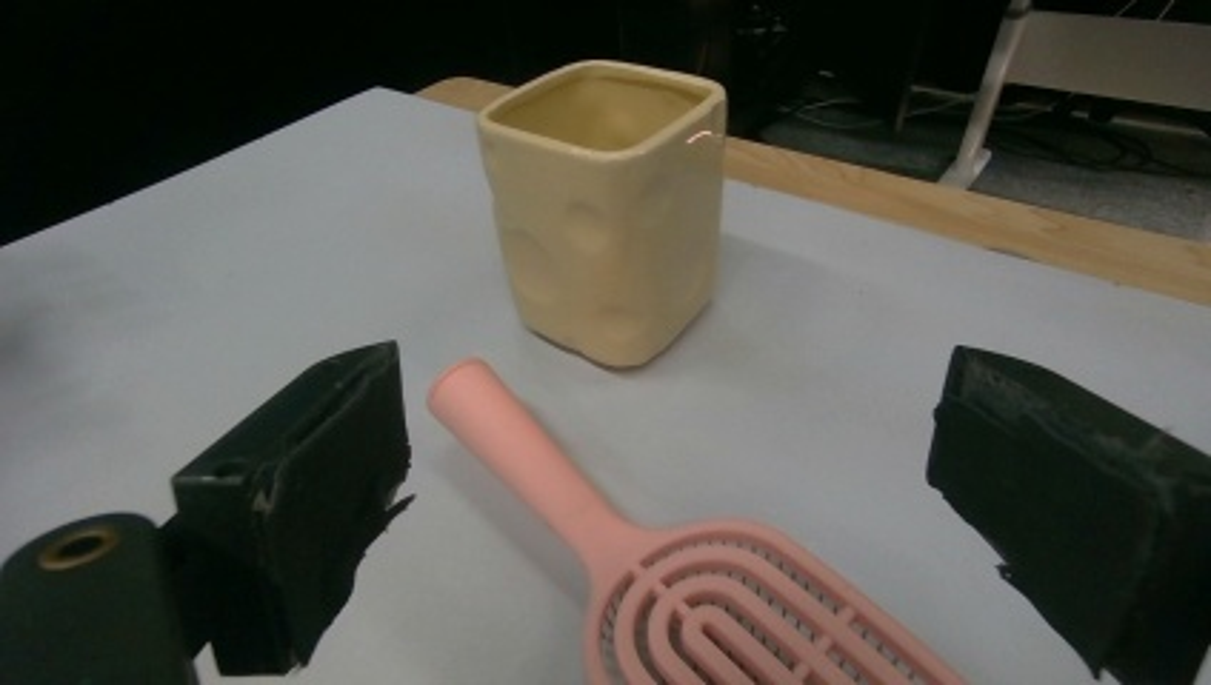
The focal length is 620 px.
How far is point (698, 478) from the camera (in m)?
0.245
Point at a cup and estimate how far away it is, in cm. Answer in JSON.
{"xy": [606, 215], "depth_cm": 22.7}
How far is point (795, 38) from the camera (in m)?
1.781
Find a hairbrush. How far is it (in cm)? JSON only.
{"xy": [572, 483], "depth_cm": 21.7}
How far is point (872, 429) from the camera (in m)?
0.256
